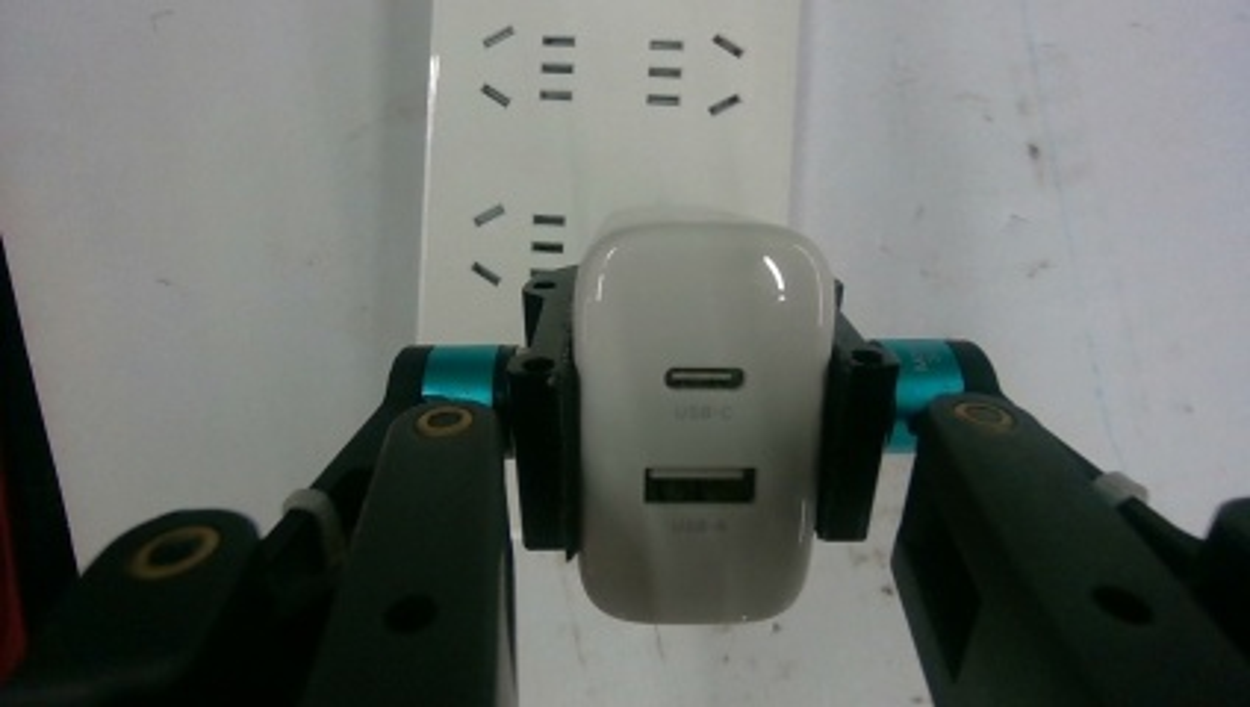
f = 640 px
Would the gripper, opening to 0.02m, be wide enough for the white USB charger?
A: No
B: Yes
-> A: No
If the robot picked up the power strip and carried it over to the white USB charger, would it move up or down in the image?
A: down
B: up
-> A: down
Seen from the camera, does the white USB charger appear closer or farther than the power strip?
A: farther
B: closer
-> B: closer
